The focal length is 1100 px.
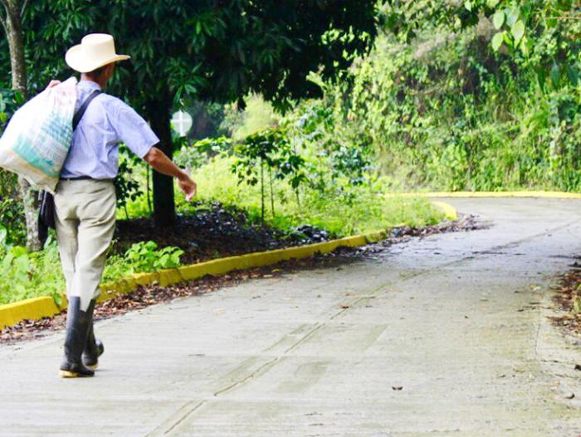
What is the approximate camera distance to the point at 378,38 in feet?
125

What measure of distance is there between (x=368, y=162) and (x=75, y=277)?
17277mm

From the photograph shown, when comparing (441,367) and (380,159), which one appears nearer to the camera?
(441,367)

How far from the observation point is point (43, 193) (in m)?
7.04

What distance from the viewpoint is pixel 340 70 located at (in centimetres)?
1616

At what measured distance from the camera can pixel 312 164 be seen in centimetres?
2327

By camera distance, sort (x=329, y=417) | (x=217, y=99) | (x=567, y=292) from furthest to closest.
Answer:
(x=217, y=99)
(x=567, y=292)
(x=329, y=417)

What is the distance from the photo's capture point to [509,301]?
10680mm

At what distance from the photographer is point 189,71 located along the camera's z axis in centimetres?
1277

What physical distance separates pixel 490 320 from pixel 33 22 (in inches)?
280

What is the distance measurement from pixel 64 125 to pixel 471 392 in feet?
9.61

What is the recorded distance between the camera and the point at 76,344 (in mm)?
6816

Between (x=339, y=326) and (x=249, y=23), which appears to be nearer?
(x=339, y=326)

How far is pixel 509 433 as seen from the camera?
17.3 feet

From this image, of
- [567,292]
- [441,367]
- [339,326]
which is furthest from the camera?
[567,292]

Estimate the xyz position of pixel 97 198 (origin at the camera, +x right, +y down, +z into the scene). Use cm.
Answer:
(-121, -13, 691)

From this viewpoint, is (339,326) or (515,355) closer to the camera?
(515,355)

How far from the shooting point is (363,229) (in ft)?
66.0

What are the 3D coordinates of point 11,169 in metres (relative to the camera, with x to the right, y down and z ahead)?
(-1.72, -0.30, 6.76)

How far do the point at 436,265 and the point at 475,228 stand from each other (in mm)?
8287

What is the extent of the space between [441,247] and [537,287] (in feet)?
18.4

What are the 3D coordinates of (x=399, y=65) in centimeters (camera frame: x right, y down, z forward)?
(378, -530, 3803)

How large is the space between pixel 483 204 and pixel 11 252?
23104 millimetres
